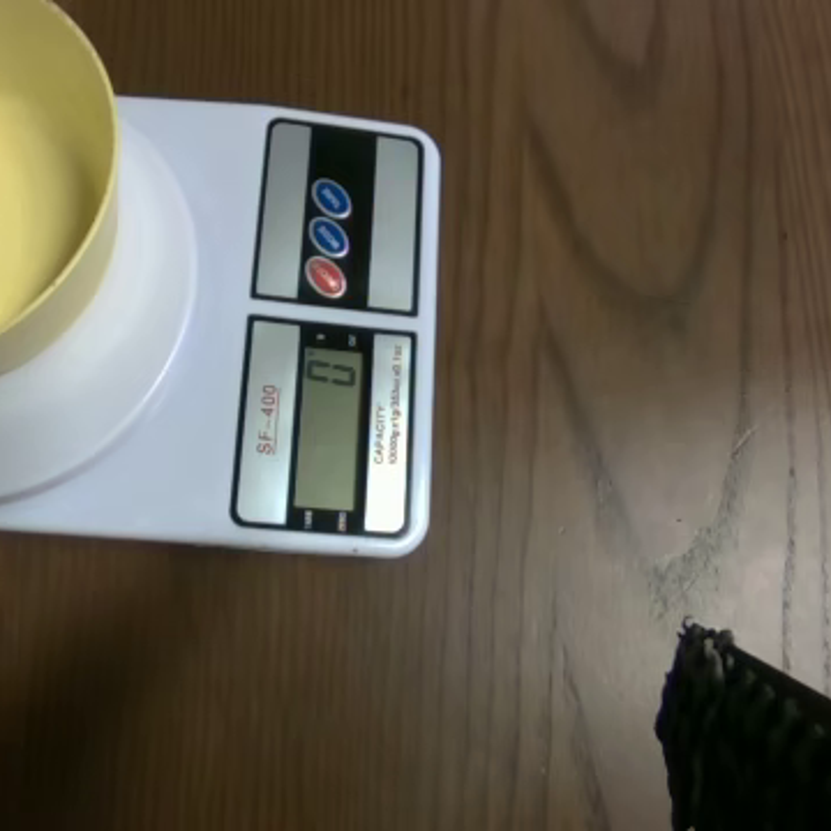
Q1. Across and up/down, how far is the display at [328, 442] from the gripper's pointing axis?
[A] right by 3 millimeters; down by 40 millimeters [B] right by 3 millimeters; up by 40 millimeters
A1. [A] right by 3 millimeters; down by 40 millimeters

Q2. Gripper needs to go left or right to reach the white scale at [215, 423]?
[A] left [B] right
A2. [A] left

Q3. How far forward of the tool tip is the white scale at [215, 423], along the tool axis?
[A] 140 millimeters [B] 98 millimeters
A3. [A] 140 millimeters

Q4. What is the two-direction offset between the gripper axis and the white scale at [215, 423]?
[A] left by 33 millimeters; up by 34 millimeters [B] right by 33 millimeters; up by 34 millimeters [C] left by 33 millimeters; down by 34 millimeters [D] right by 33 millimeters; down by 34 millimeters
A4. [C] left by 33 millimeters; down by 34 millimeters

